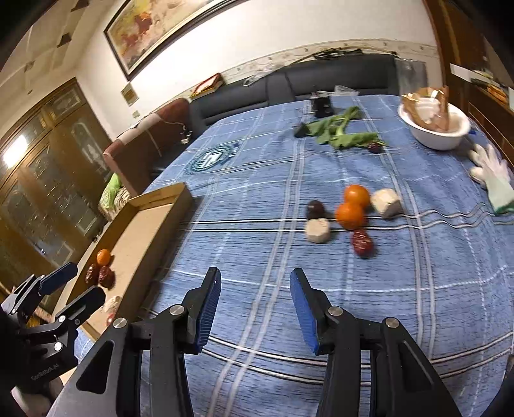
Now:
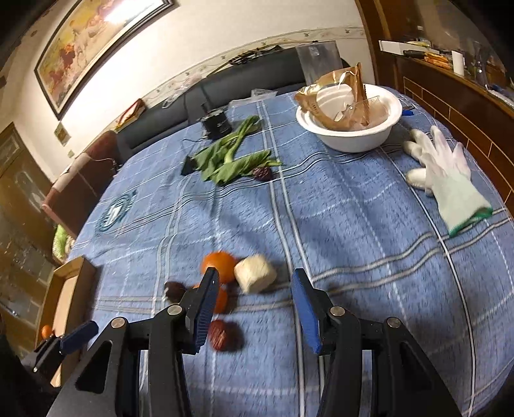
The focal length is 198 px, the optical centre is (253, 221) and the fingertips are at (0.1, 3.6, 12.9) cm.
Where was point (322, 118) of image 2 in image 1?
[417, 119]
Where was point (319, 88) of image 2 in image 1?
[418, 97]
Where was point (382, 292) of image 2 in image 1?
[458, 232]
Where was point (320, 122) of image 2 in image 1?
[414, 121]
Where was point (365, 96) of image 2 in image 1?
[447, 110]
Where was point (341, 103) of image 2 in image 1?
[431, 112]
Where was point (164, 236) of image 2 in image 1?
[289, 175]
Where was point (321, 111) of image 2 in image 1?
[417, 114]
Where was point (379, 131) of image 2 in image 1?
[455, 136]
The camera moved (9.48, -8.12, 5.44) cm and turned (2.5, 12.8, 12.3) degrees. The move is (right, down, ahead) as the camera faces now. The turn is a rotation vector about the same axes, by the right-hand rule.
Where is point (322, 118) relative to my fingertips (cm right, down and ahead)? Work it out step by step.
In image 1: (417, 119)
Lens distortion: too large to triangulate
Depth ≈ 22.0 cm
Right of the camera ≈ 8.9 cm
Down from the camera ≈ -13.3 cm
From the fingertips = (right, down, depth) − fingertips = (8.9, -13.3, 22.0) − (0.1, 3.6, 12.9) = (8.8, -16.9, 9.1) cm
Would the fingertips close on that exact spot? no
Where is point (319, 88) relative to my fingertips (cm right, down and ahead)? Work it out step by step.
In image 1: (418, 97)
Lens distortion: too large to triangulate
Depth ≈ 19.2 cm
Right of the camera ≈ 8.0 cm
Down from the camera ≈ -16.3 cm
From the fingertips = (right, down, depth) − fingertips = (8.0, -16.3, 19.2) − (0.1, 3.6, 12.9) = (7.9, -19.9, 6.3) cm
Would the fingertips close on that exact spot? no
